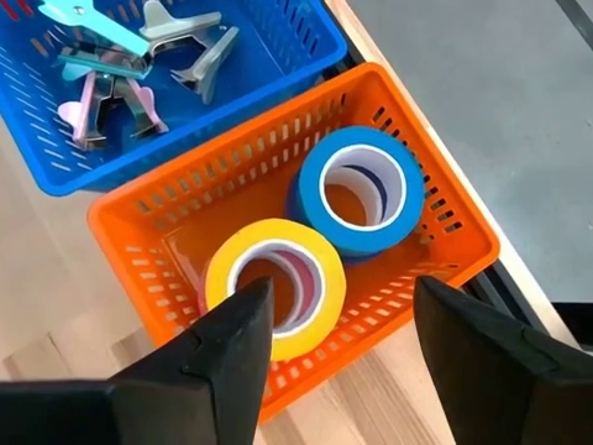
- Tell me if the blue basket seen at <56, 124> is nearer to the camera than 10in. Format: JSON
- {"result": true}
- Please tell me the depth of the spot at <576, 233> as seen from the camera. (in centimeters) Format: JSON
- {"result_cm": 113.5}
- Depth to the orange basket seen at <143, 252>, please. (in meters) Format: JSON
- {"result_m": 0.192}
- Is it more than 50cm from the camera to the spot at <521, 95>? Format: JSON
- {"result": true}
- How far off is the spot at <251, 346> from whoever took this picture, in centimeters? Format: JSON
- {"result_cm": 8.1}
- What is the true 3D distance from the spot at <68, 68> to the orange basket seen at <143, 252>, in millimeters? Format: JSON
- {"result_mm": 117}
